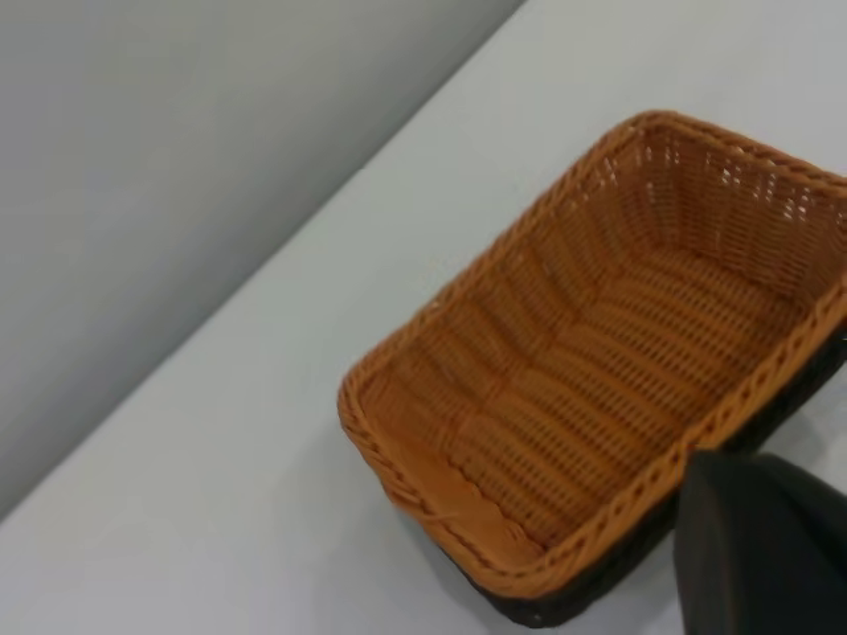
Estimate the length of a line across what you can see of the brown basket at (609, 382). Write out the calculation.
True size ≈ 30.6 cm
Edges: (425, 529), (817, 168)
Apparent size = √((817 - 425)² + (529 - 168)²) = 533 px
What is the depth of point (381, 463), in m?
0.47
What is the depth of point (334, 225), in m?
0.81
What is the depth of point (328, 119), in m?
0.87
